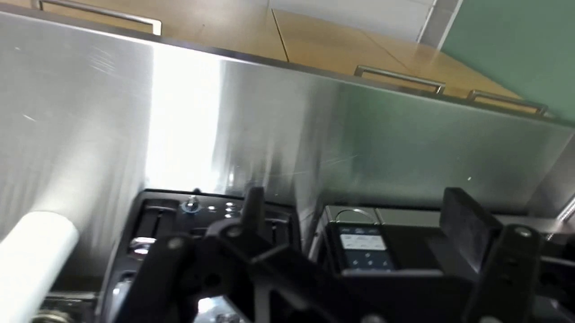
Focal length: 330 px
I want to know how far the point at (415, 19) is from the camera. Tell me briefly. The point at (415, 19) sits 54.5 inches from the camera.
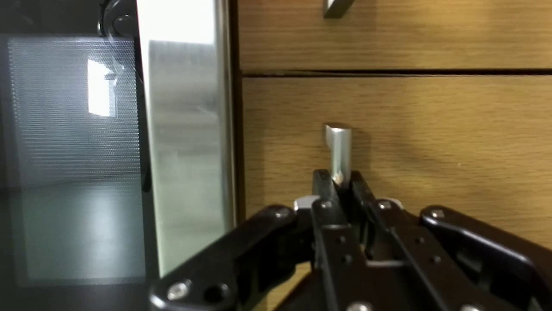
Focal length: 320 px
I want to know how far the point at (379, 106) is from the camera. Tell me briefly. The point at (379, 106) sits 7.0 inches from the camera.
